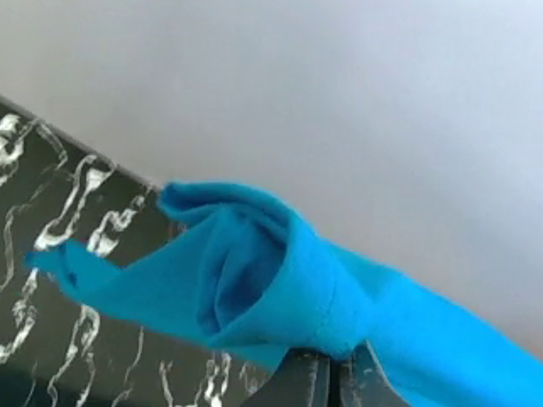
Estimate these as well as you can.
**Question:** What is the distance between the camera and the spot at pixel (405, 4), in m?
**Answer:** From where the picture was taken, the spot at pixel (405, 4) is about 0.405 meters away.

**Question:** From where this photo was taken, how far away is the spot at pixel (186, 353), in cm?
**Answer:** Along the camera's viewing axis, the spot at pixel (186, 353) is 60.3 centimeters out.

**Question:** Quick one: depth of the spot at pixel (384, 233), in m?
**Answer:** Along the camera's viewing axis, the spot at pixel (384, 233) is 0.626 meters out.

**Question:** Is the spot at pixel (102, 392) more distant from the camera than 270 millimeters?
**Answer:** yes

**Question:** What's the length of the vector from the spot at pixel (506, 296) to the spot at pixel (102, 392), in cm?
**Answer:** The vector from the spot at pixel (506, 296) to the spot at pixel (102, 392) has a length of 41.2 centimeters.

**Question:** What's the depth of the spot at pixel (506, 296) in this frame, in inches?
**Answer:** Measured from the camera, the spot at pixel (506, 296) is 26.5 inches away.

